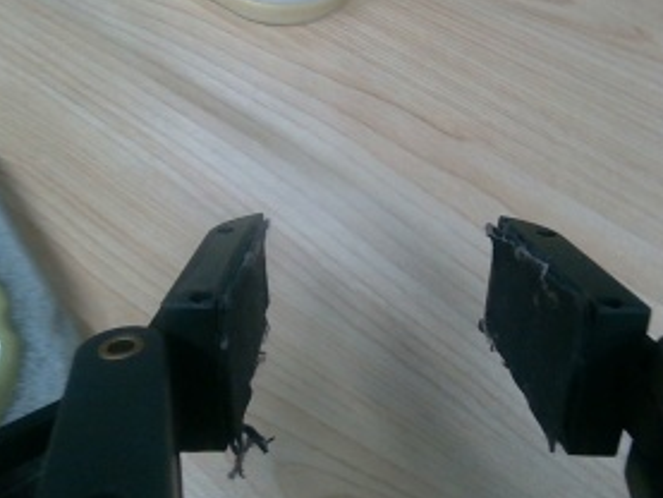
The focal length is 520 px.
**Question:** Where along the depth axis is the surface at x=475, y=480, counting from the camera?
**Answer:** Roughly 14.8 centimetres from the viewpoint.

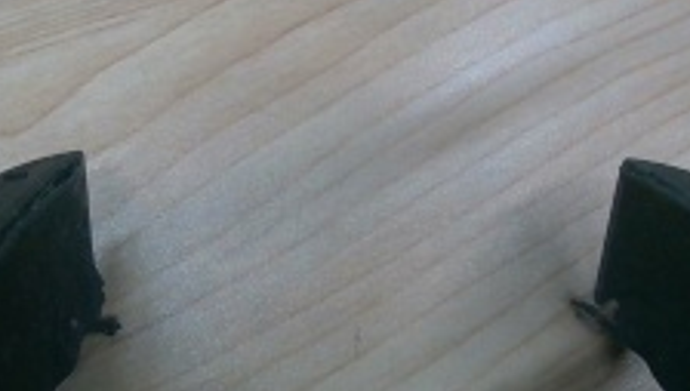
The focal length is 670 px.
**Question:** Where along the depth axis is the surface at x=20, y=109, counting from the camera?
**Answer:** Roughly 12.7 centimetres from the viewpoint.

